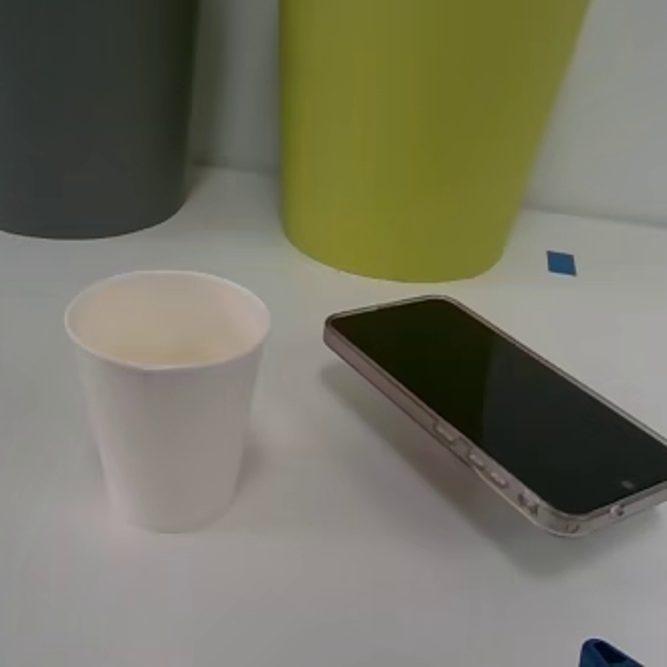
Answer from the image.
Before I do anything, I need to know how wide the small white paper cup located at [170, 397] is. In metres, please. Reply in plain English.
0.058 m, roughly.
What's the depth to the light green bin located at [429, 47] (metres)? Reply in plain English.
It's about 0.421 m away.
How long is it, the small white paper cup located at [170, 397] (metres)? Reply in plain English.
I'd put the small white paper cup located at [170, 397] at 0.101 m.
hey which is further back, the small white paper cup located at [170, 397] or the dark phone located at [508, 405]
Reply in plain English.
I think the dark phone.
